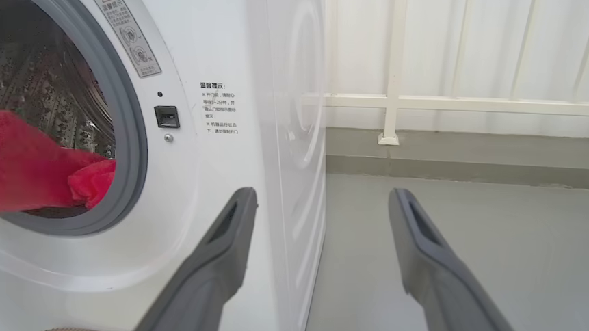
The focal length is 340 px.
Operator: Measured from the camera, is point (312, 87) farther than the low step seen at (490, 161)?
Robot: No.
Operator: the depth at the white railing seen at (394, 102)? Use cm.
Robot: The white railing seen at (394, 102) sits 120.5 centimetres from the camera.
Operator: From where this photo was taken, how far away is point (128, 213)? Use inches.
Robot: Seen from the camera, point (128, 213) lies at a depth of 16.3 inches.
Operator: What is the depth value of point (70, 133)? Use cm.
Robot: Seen from the camera, point (70, 133) lies at a depth of 73.1 centimetres.
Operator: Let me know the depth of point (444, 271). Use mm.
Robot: The z-distance from the camera to point (444, 271) is 76 millimetres.
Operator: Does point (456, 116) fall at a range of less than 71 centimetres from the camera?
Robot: No.
